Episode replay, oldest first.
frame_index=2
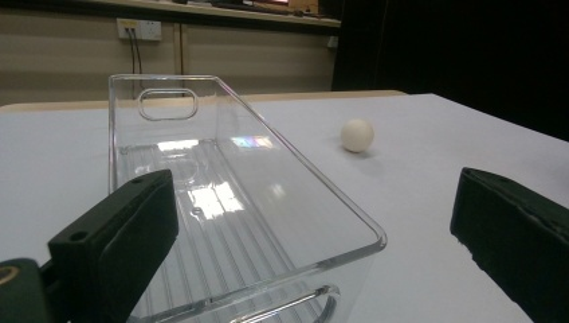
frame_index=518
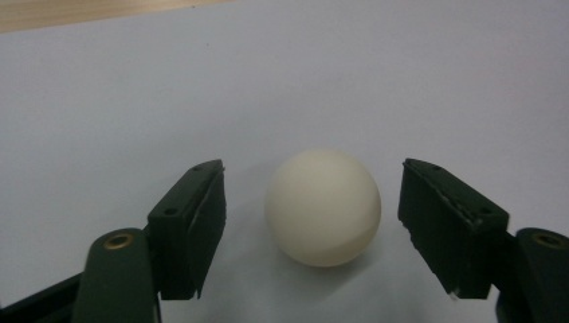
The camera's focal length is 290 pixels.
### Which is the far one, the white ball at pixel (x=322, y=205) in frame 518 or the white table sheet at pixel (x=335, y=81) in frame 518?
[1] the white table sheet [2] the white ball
1

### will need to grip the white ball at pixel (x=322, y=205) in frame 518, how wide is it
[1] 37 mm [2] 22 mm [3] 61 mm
1

